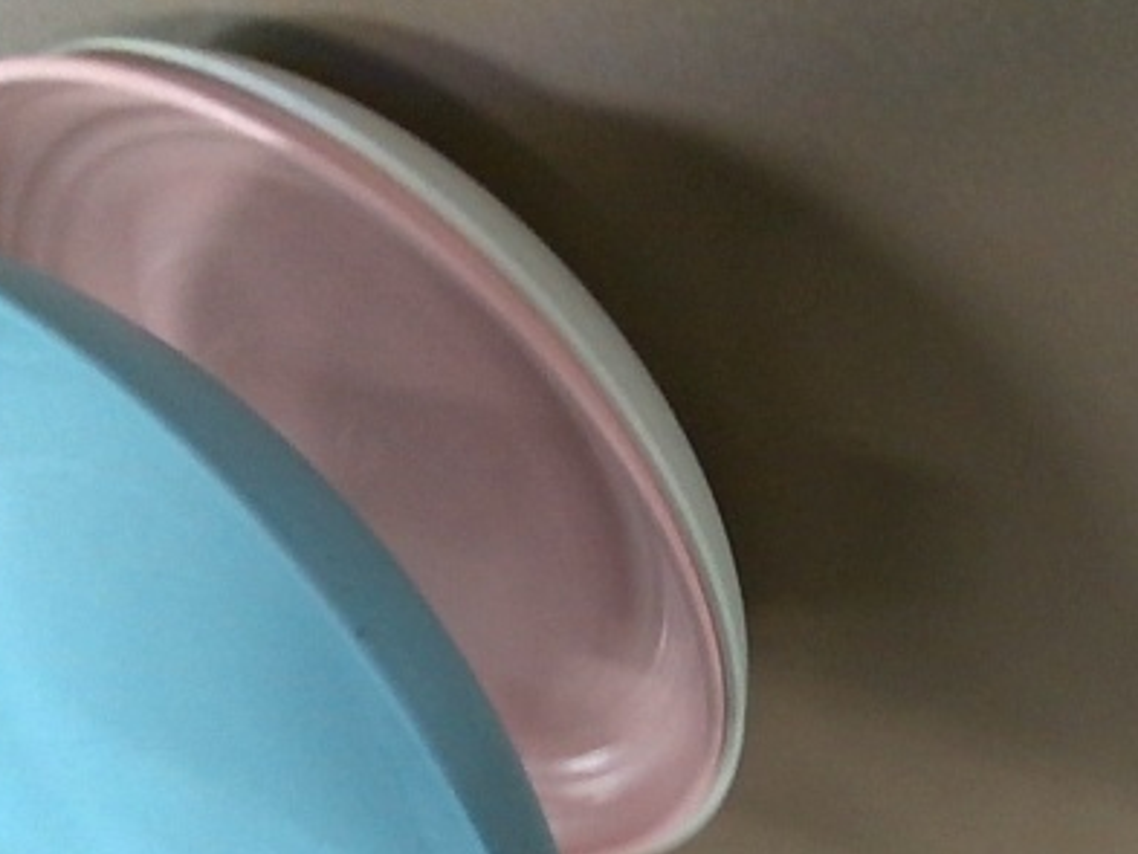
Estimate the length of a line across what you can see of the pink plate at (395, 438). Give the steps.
True size ≈ 16.2 cm
Edge pixels: (22, 55), (743, 730)
Apparent size = √((743 - 22)² + (730 - 55)²) = 988 px
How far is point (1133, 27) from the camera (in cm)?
12.8
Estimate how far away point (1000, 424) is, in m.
0.17
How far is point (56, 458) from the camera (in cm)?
16.4
